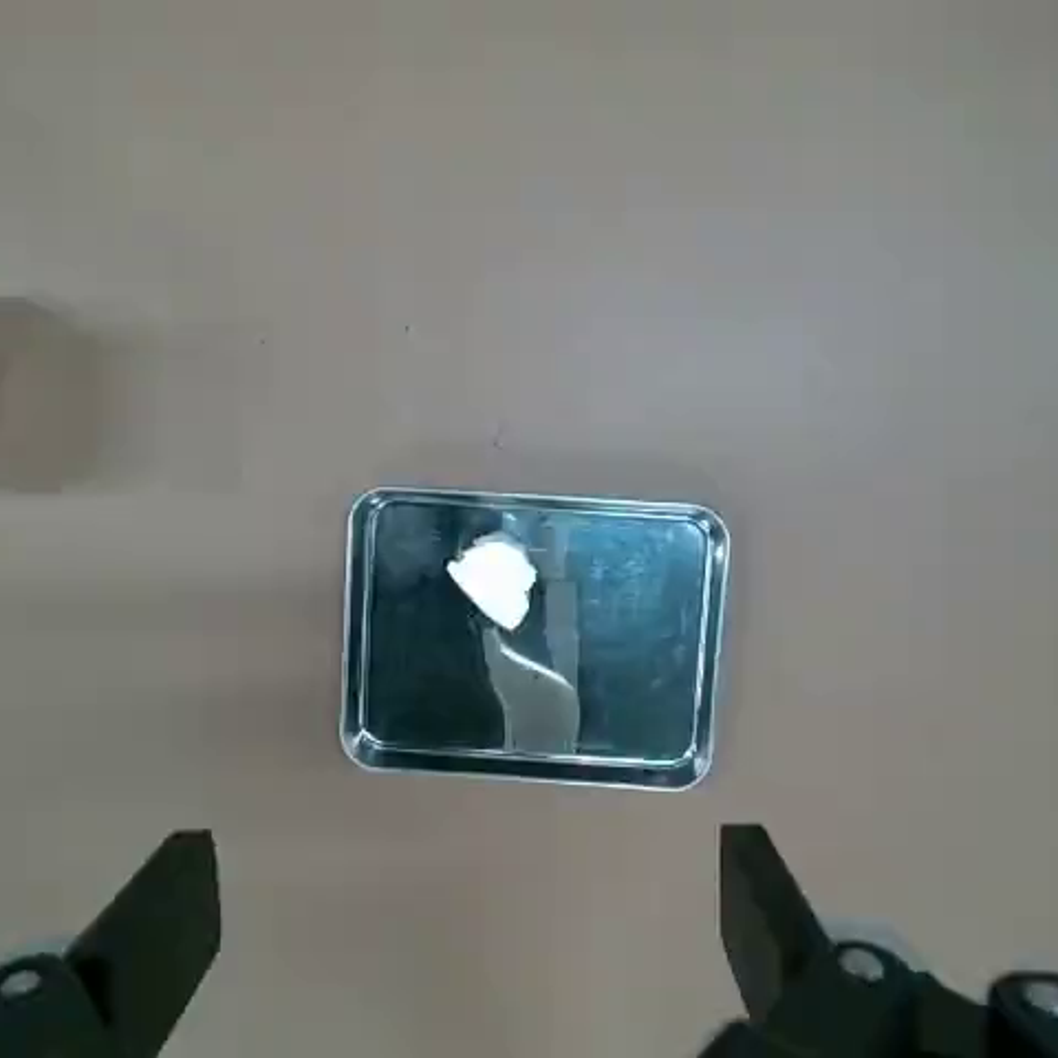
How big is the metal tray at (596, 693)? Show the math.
Physical size ≈ 26.7 cm
Edge pixels: (345, 626), (719, 648)
Size in the image = √((719 − 345)² + (648 − 626)²) = 375 px
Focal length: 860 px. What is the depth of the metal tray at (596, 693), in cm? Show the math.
Depth = focal length × physical size ÷ size in the image = 860 × 26.7 ÷ 375 = 61.2 cm
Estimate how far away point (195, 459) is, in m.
0.613
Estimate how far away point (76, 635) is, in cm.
62.7
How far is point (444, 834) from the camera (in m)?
0.631
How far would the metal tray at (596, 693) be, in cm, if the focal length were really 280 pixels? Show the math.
Depth = focal length × physical size ÷ size in the image = 280 × 26.7 ÷ 375 = 19.9 cm
